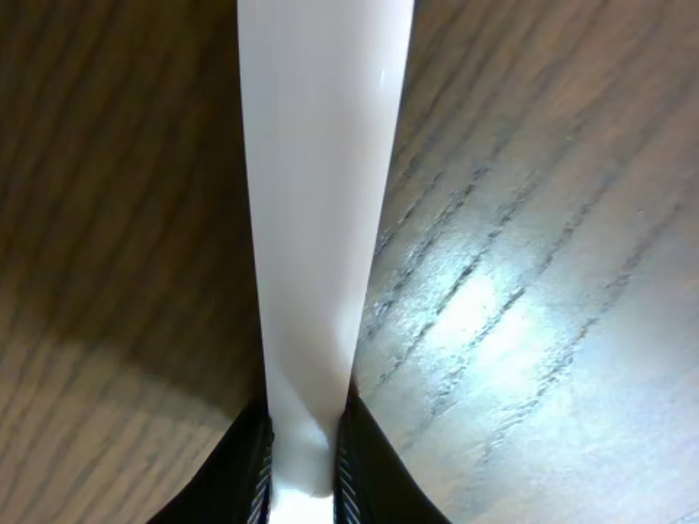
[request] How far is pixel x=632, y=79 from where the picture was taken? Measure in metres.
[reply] about 0.072 m
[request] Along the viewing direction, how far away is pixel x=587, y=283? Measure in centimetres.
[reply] about 8.7 cm
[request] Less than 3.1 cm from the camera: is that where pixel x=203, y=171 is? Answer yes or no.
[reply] no
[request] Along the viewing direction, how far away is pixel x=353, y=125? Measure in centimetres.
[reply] about 7.0 cm
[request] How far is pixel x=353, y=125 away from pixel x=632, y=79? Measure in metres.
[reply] about 0.041 m
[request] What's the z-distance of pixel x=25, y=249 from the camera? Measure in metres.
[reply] about 0.075 m
